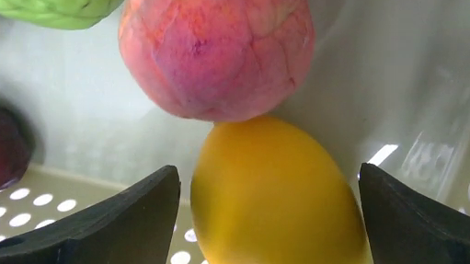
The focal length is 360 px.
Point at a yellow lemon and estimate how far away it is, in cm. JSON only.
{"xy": [277, 220], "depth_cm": 11.7}
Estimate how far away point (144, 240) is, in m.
0.110
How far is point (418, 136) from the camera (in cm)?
16.0
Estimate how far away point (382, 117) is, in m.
0.159
